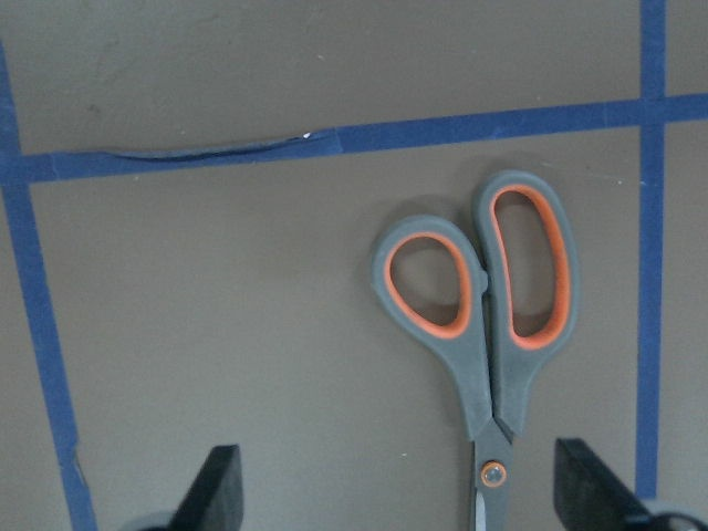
Input: If the scissors were moved to the opposite side of the gripper, would it then be to the right of the gripper from the camera's view?
Output: no
Input: Suppose the picture is shown in a mirror. Does the handle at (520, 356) then appear on the right?
Output: no
